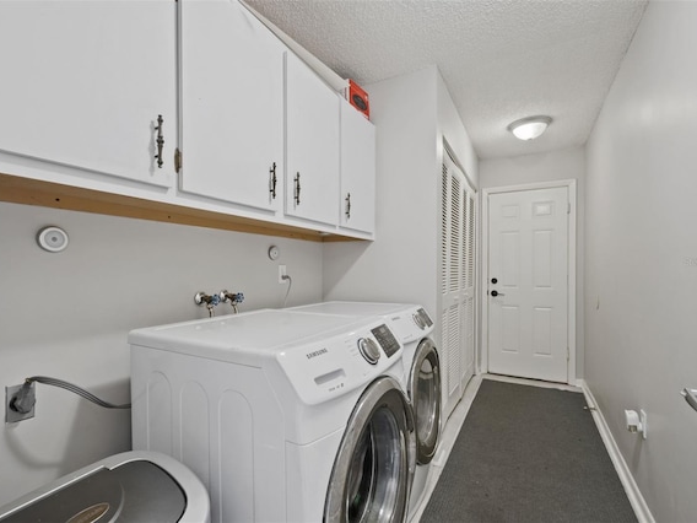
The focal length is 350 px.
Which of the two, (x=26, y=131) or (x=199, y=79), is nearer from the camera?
(x=26, y=131)

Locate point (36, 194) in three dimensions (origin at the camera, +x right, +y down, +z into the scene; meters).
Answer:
(-0.91, -0.19, 0.98)

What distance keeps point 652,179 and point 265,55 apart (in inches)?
70.6

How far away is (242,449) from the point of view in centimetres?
88

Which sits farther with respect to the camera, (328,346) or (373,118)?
(373,118)

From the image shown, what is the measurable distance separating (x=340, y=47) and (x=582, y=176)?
297cm

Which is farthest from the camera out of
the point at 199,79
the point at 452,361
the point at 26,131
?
the point at 452,361

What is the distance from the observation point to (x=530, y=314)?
3861 millimetres

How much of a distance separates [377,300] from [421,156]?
0.94 m

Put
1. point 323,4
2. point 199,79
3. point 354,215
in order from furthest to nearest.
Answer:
point 354,215 > point 323,4 > point 199,79

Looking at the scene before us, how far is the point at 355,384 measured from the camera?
0.98m

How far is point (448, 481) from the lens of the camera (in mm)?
1998

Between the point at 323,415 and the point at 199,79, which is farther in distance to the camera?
the point at 199,79

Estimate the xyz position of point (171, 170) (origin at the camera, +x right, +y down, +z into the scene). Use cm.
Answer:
(-53, -27, 102)

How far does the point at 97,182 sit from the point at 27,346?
0.57 meters

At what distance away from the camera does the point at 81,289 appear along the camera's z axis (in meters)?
1.11

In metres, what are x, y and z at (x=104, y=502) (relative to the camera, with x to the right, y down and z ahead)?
(-0.54, 0.54, 0.75)

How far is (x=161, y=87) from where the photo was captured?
99cm

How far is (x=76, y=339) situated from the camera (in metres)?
1.10

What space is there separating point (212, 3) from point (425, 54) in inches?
51.4

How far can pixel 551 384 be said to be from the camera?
366 centimetres

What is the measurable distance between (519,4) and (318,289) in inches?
73.9

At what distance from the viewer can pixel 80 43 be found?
80 cm
